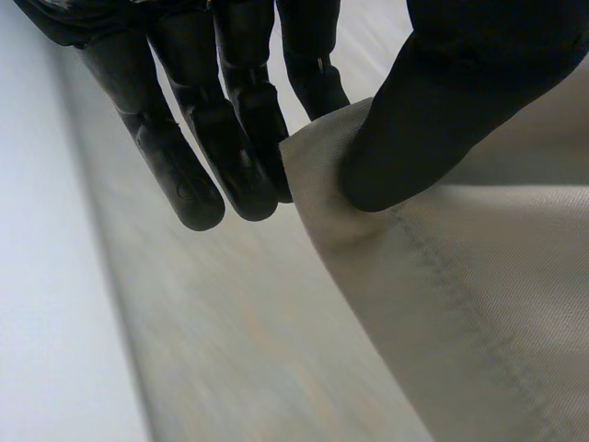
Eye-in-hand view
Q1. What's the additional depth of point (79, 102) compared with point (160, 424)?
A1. 227 mm.

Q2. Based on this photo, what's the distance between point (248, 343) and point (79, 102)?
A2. 666 mm.

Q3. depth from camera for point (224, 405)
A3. 565 mm.

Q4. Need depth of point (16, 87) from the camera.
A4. 673 mm.

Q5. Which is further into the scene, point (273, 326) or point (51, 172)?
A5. Point (51, 172).

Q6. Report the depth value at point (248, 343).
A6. 583 mm.

